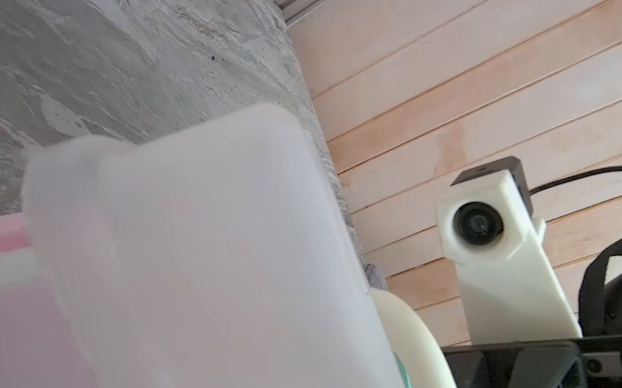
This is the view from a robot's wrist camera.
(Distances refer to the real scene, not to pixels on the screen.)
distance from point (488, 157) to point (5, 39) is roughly 57.1 cm
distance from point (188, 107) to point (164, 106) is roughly 3.1 cm
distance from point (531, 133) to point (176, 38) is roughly 48.7 cm
